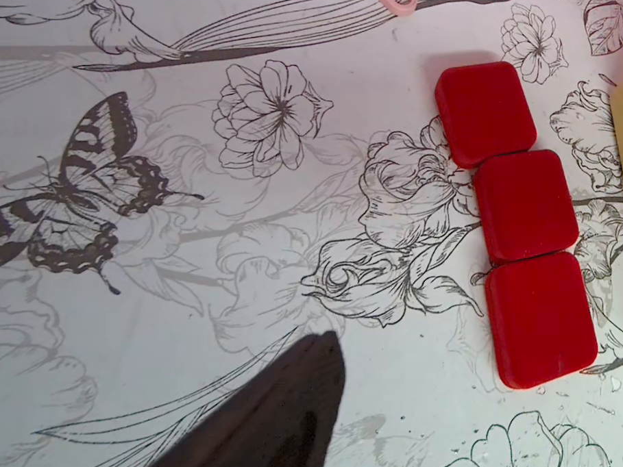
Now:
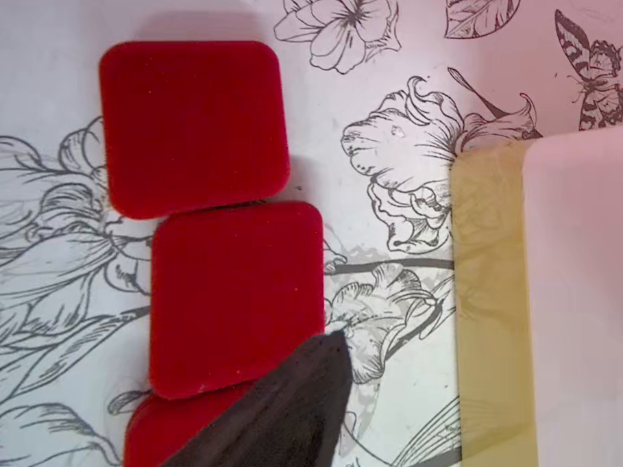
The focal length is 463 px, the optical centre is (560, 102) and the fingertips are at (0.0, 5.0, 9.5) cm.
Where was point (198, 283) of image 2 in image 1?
[508, 194]
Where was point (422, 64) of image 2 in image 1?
[583, 73]
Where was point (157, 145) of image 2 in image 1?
[472, 121]
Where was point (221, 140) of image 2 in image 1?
[500, 115]
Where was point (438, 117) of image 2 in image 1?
[601, 105]
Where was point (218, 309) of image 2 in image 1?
[521, 209]
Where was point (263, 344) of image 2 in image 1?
[548, 231]
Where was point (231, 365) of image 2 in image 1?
[537, 240]
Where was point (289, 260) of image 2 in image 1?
[550, 180]
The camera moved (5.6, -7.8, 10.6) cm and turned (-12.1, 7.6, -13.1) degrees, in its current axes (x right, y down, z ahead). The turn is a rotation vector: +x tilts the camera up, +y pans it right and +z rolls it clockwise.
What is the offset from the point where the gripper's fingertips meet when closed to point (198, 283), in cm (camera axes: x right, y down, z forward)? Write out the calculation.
Match in image 1: (508, 194)
Lens distortion: small
Without the rotation = (508, 194) rotated by (12.1, -7.6, 13.1) degrees = (437, 76)
Disparity in x = 437 - 198 = 239 px
Pixels from centre = 437 - 560 = -123 px
Depth = (focal length * move right - pixels from centre * move ahead) / disparity = (463 * 5.6 - (-123) * 10.6) / 239 = (2592.8 - (-1303.8)) / 239 = 3896.6 / 239 = 16.3 cm
Right of the camera ~ -12.7 cm
Down from the camera ~ 6.0 cm
Offset = (right, down, depth) - fingertips = (-12.7, 6.0, 16.3) - (0.0, 5.0, 9.5) = (-12.7, 1.0, 6.8) cm
Between the fingers? no
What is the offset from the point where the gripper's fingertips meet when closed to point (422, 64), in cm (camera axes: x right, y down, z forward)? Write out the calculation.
Match in image 1: (583, 73)
Lens distortion: small
Without the rotation = (583, 73) rotated by (12.1, -7.6, 13.1) degrees = (539, -28)
Disparity in x = 539 - 422 = 117 px
Pixels from centre = 539 - 560 = -21 px
Depth = (focal length * move right - pixels from centre * move ahead) / disparity = (463 * 5.6 - (-21) * 10.6) / 117 = (2592.8 - (-222.6)) / 117 = 2815.4 / 117 = 24.1 cm
Right of the camera ~ -7.1 cm
Down from the camera ~ -1.8 cm
Offset = (right, down, depth) - fingertips = (-7.1, -1.8, 24.1) - (0.0, 5.0, 9.5) = (-7.1, -6.8, 14.6) cm
Between the fingers? no
